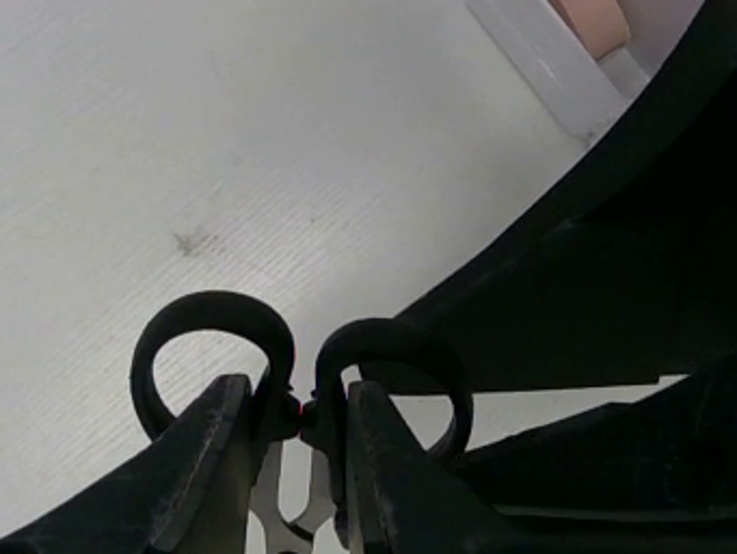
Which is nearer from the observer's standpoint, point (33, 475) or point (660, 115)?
point (660, 115)

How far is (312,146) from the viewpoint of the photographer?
0.40 m

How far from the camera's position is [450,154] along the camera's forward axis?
40.1 centimetres

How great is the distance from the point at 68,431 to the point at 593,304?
0.30 meters

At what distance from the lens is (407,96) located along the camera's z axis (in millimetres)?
400

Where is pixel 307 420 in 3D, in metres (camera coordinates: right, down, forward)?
(-0.010, 0.024, 0.142)

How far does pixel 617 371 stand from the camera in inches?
6.60

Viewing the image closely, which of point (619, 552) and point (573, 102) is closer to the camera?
point (619, 552)

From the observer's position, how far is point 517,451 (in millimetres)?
127

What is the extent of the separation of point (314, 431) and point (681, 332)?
0.231ft

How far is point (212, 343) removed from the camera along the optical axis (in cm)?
39.1

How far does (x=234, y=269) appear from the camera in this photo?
393 millimetres

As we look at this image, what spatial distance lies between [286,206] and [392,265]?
0.185ft

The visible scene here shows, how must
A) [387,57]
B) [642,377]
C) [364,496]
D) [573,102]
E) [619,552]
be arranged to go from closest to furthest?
[619,552] < [364,496] < [642,377] < [573,102] < [387,57]

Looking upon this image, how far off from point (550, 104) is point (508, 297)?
267 mm

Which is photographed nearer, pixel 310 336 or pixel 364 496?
pixel 364 496

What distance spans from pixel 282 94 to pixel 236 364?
0.13 metres

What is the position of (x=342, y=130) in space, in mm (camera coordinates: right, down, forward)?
(-12, -68, 398)

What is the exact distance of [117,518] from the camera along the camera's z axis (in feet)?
0.27

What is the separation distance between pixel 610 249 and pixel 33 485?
12.91 inches

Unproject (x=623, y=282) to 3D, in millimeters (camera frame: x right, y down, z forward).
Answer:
(44, 1, 147)

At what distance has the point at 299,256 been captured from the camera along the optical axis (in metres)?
0.40

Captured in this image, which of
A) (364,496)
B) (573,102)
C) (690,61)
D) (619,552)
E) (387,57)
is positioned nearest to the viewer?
(619,552)
